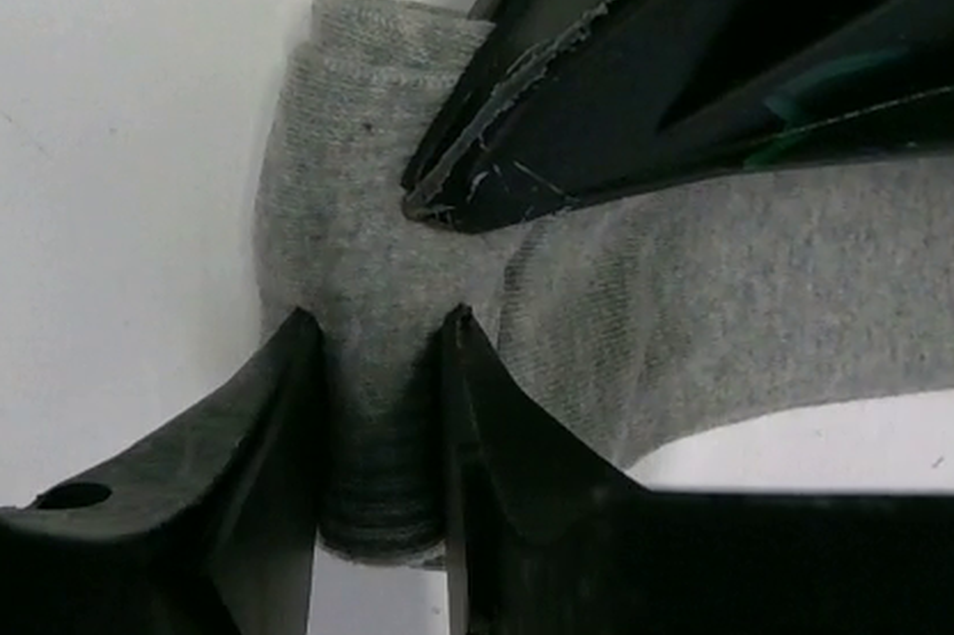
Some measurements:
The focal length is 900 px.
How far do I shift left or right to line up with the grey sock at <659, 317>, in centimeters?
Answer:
right: 4.9
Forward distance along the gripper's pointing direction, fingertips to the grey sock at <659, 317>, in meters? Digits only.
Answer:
0.009
